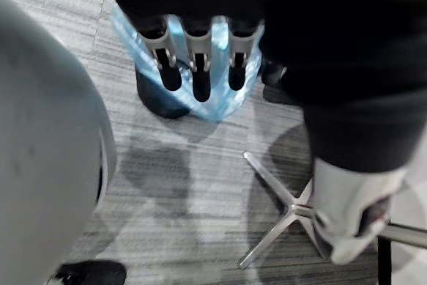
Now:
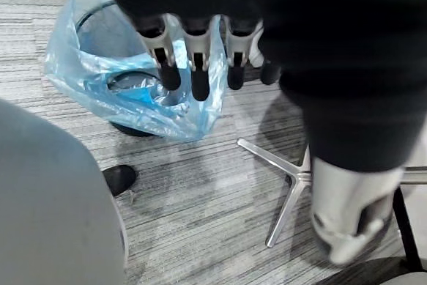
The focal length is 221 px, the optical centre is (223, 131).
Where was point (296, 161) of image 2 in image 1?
[294, 193]
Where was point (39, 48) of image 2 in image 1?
[103, 12]
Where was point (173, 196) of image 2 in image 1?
[167, 181]
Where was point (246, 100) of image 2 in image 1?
[264, 118]
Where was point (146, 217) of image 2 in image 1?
[136, 190]
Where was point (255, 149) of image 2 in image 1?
[259, 167]
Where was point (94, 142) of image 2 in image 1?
[117, 105]
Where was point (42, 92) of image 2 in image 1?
[92, 48]
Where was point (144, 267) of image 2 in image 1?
[115, 237]
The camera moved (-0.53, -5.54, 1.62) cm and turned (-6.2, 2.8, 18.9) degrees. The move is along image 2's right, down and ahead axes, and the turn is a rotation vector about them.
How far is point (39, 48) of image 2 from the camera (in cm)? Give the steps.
Same point in image 1: (103, 12)
Lens distortion: small
With the camera's turn undone = (103, 12) rotated by (6.2, -2.8, -18.9) degrees = (42, 28)
Shift in y = 28 - 48 = -20 px
Pixels from centre = 28 - 131 = -103 px
Depth = (focal length × move down - pixels from centre × move ahead) / shift = (221 × (-5.54) - (-103) × 1.62) / (-20) = (-1224.34 - (-166.86)) / (-20) = -1057.48 / (-20) = 52.9 cm
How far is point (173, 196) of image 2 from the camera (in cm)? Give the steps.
Same point in image 1: (167, 181)
Lens distortion: small
With the camera's turn undone = (167, 181) rotated by (6.2, -2.8, -18.9) degrees = (172, 174)
Shift in y = 174 - 196 = -22 px
Pixels from centre = 174 - 131 = 43 px
Depth = (focal length × move down - pixels from centre × move ahead) / shift = (221 × (-5.54) - 43 × 1.62) / (-22) = (-1224.34 - 69.66) / (-22) = -1294 / (-22) = 58.8 cm
